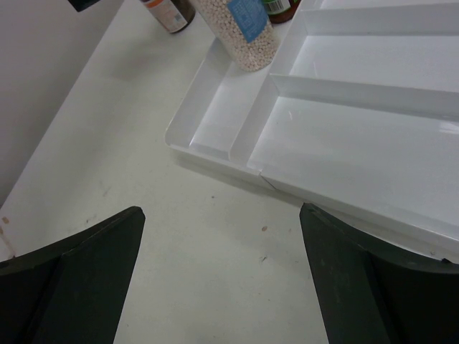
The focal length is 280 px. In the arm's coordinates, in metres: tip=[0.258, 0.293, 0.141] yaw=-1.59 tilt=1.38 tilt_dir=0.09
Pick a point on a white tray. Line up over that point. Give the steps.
White tray: at (346, 125)
Where the gripper would land: (294, 252)
Gap right in the image ≈ 0.064 m
Gap up in the image ≈ 0.106 m
Image right, in the arm's axes = (cos(yaw), sin(yaw)) = (cos(-1.59), sin(-1.59)) = (-0.019, -1.000)
Image up, in the arm's axes = (-sin(yaw), cos(yaw)) = (1.000, -0.019)
Move = gap right * image right + gap up * image up = 0.064 * (-0.019, -1.000) + 0.106 * (1.000, -0.019) = (0.105, -0.066) m
Target = tip + move = (0.258, 0.293) + (0.105, -0.066) = (0.363, 0.227) m
Distance to move = sqrt(0.105^2 + (-0.066)^2) = 0.124 m
Lined up already (within 0.02 m)? 0.124 >= 0.02, so no
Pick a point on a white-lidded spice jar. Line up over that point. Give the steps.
White-lidded spice jar: at (239, 21)
Where the gripper would land: (294, 252)
Gap right in the image ≈ -0.005 m
Gap up in the image ≈ 0.211 m
Image right, in the arm's axes = (cos(yaw), sin(yaw)) = (cos(-1.59), sin(-1.59)) = (-0.019, -1.000)
Image up, in the arm's axes = (-sin(yaw), cos(yaw)) = (1.000, -0.019)
Move = gap right * image right + gap up * image up = -0.005 * (-0.019, -1.000) + 0.211 * (1.000, -0.019) = (0.211, 0.001) m
Target = tip + move = (0.258, 0.293) + (0.211, 0.001) = (0.469, 0.294) m
Distance to move = sqrt(0.211^2 + 0.001^2) = 0.211 m
Lined up already (within 0.02 m)? 0.211 >= 0.02, so no
